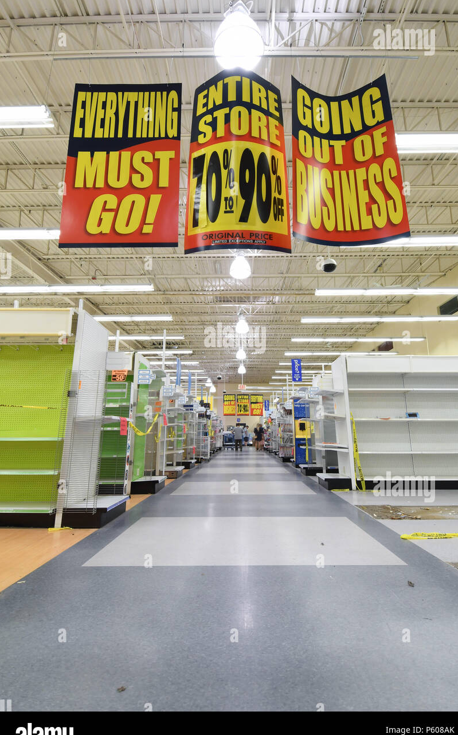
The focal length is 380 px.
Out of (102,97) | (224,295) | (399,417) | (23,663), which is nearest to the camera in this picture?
(23,663)

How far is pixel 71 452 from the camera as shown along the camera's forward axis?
188 inches

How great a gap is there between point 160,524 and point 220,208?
3.87m

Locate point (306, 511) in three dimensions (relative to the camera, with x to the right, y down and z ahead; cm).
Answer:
(115, 213, 554)

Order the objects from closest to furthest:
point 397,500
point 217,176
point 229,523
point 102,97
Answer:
point 217,176 → point 102,97 → point 229,523 → point 397,500

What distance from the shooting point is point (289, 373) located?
27838 millimetres

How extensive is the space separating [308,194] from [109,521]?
179 inches

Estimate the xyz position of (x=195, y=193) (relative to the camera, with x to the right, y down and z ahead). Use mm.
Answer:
(-288, -1502, 3224)

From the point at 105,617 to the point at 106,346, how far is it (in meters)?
4.03

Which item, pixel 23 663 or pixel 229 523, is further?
pixel 229 523

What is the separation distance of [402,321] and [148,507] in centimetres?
1371

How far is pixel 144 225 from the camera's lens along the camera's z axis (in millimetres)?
3232

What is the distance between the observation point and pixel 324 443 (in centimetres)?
876

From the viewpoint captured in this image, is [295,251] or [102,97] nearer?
[102,97]

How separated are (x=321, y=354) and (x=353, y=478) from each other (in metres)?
14.4

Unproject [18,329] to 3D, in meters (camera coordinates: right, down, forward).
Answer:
(-2.69, -0.49, 4.85)

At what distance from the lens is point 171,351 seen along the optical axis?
15232mm

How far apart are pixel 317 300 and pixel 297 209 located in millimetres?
12729

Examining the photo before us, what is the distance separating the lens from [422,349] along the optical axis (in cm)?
1484

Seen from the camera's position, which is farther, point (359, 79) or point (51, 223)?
point (51, 223)

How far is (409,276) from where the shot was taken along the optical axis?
45.3 ft

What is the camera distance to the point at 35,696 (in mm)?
1661

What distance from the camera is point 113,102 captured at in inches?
146
